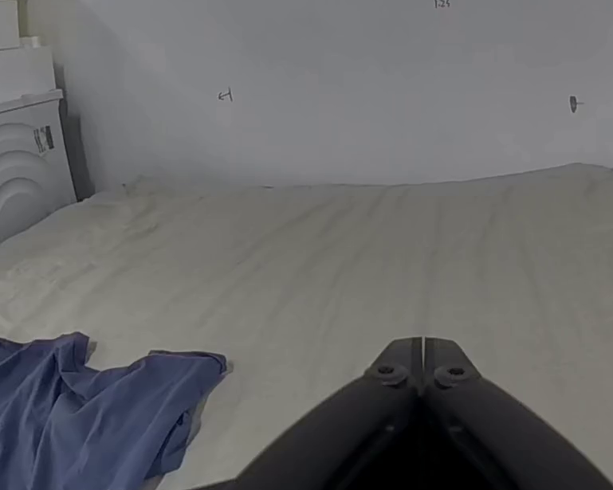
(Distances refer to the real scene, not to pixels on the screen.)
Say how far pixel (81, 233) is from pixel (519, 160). A straight line from pixel (81, 233) to pixel (519, 160) would be 1.118 m long.
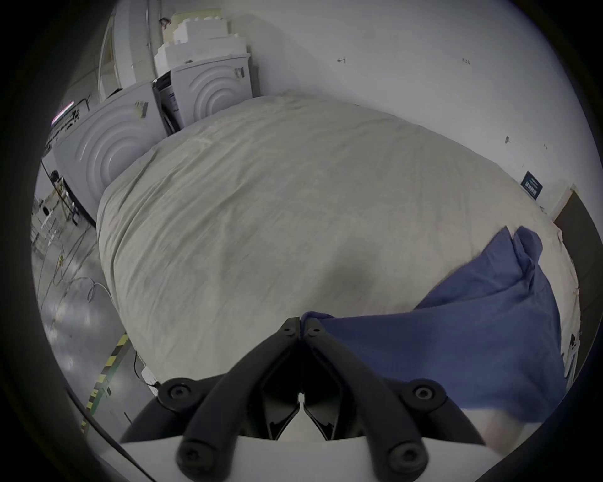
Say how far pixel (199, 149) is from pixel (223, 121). A straight line from pixel (199, 149) to pixel (223, 121) would be 0.252 m long.
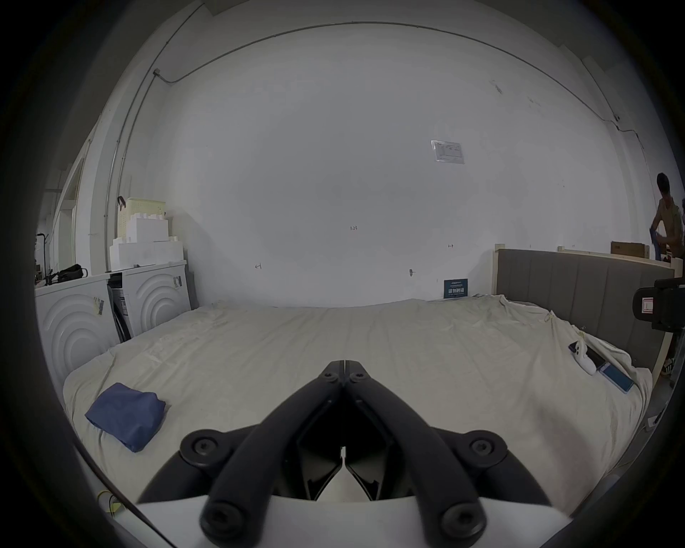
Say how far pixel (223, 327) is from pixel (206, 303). A straight line from pixel (223, 327) to pixel (206, 303) would be 0.731 m long.
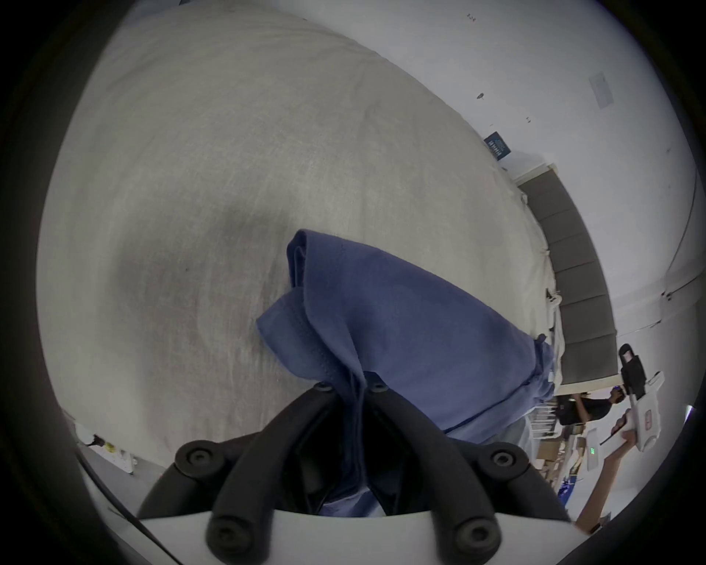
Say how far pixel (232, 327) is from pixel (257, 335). A straight line from pixel (232, 327) to pixel (257, 335) would be 0.013 m long.
